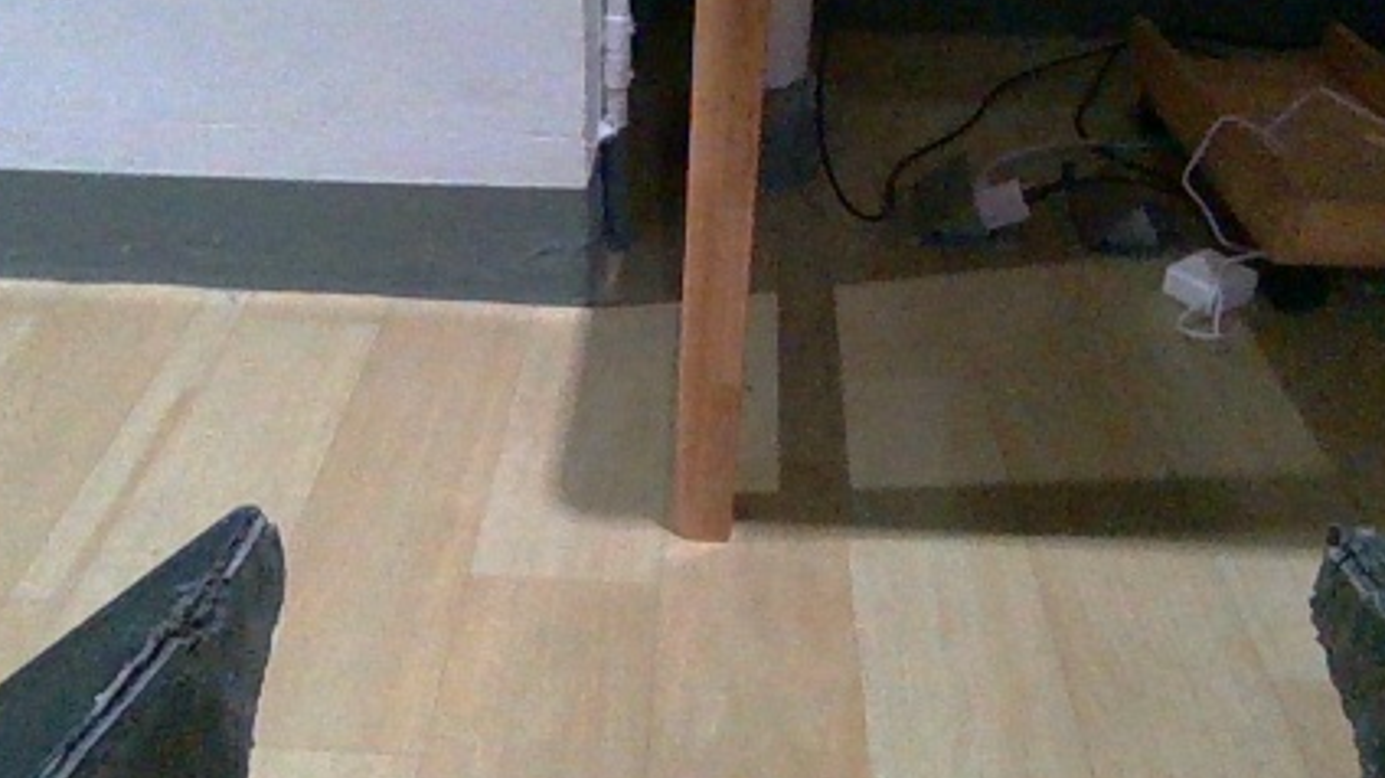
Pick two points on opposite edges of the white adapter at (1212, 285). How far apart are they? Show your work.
Physical size ~ 7.7 cm
Edge pixels: (1166, 270), (1253, 299)
Size in the image = sqrt((1253 - 1166)**2 + (299 - 270)**2) = 92 px
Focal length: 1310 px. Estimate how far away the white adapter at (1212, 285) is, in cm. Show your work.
Depth = focal length * physical size / size in the image = 1310 * 7.7 / 92 = 109.6 cm
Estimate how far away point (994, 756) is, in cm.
72.3
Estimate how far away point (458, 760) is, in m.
0.71
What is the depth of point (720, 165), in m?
0.71
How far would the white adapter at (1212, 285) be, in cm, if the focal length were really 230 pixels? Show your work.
Depth = focal length * physical size / size in the image = 230 * 7.7 / 92 = 19.2 cm
